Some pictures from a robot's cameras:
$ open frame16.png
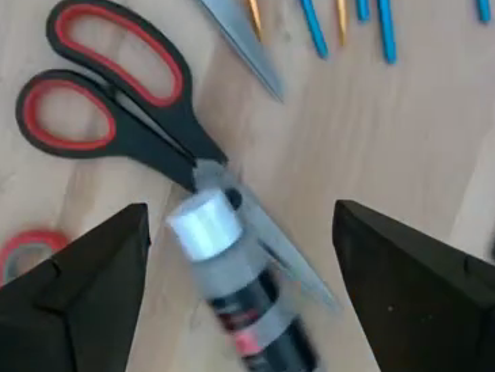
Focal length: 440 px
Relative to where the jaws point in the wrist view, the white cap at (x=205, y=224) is 0.041 metres down.
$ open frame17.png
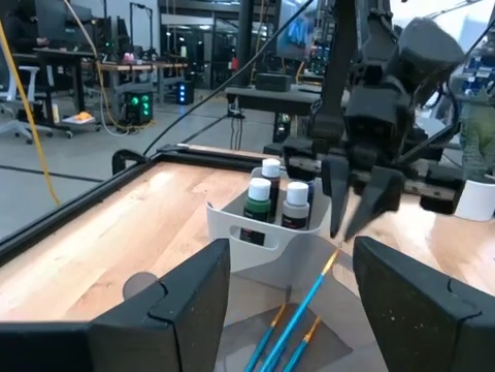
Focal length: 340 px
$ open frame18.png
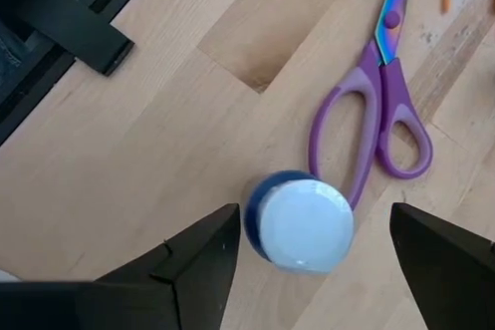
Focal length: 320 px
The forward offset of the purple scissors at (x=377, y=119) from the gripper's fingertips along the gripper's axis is 0.091 metres.
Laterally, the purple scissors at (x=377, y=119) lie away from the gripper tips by 0.045 metres to the right.
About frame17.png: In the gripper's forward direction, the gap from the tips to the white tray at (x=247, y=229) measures 0.239 metres.
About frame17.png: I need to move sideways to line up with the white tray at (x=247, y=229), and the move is 0.023 metres to the left.
